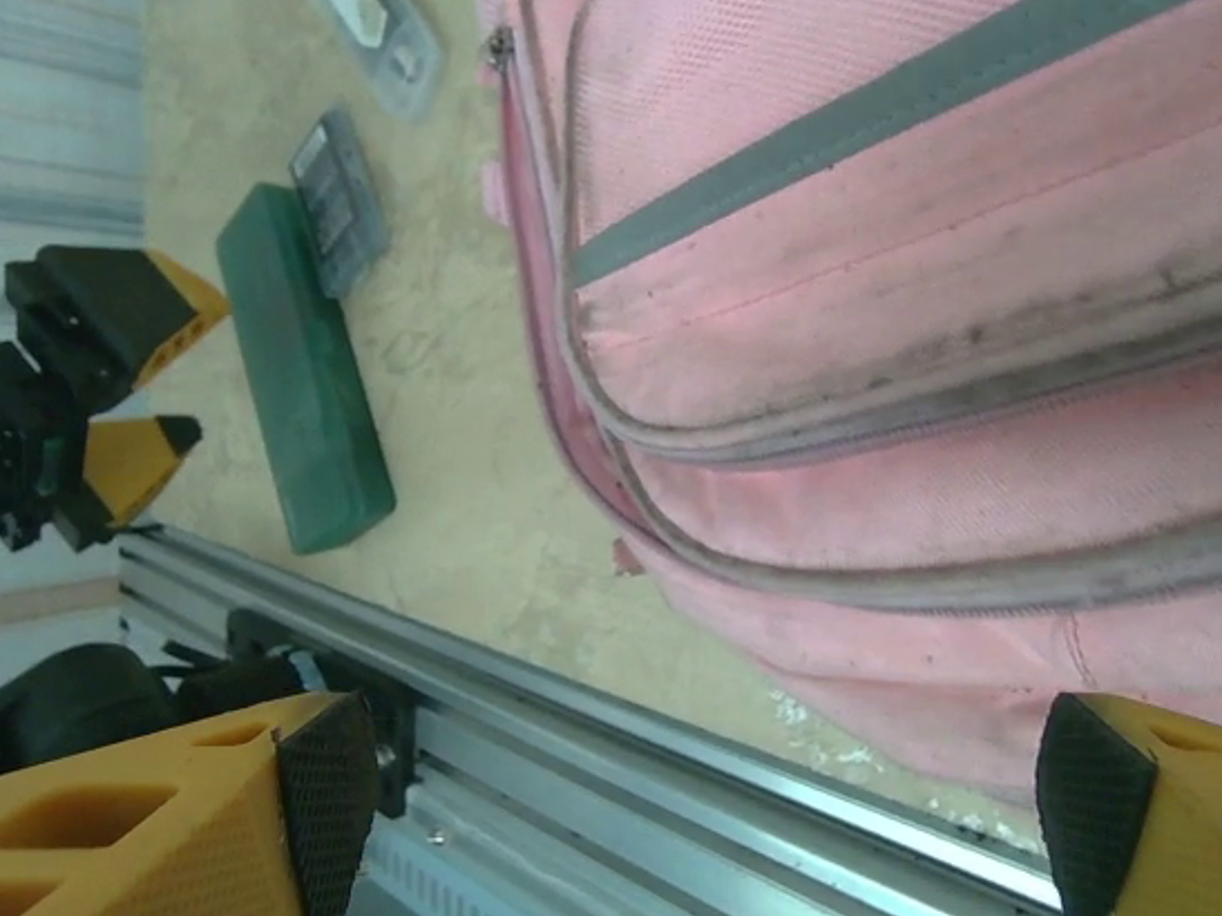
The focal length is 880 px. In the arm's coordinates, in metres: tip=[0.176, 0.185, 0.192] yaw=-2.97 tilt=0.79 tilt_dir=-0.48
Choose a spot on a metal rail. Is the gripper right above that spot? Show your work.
Metal rail: at (548, 713)
Going straight down, the gripper lands at: (1136, 543)
Offset right in the image ≈ -0.242 m
Offset up in the image ≈ -0.097 m
Image right, in the arm's axes = (cos(yaw), sin(yaw)) = (cos(-2.97), sin(-2.97)) = (-0.985, -0.171)
Image up, in the arm's axes = (-sin(yaw), cos(yaw)) = (0.171, -0.985)
Move = offset right × image right + offset up × image up = -0.242 × (-0.985, -0.171) + (-0.097) × (0.171, -0.985) = (0.222, 0.137) m
Goal = tip + move = (0.176, 0.185) + (0.222, 0.137) = (0.398, 0.322) m
Distance to move = √(0.222² + 0.137²) = 0.261 m
Lined up (within 0.02 m)? 0.261 ≥ 0.02, so no
